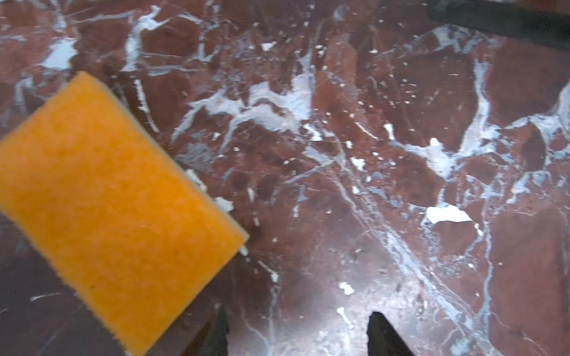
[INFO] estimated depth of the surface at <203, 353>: 78 mm
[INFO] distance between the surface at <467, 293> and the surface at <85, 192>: 215 mm
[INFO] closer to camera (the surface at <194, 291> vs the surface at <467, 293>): the surface at <194, 291>
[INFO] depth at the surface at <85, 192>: 146 mm
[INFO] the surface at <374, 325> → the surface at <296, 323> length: 81 mm
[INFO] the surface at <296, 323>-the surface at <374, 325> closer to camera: the surface at <374, 325>
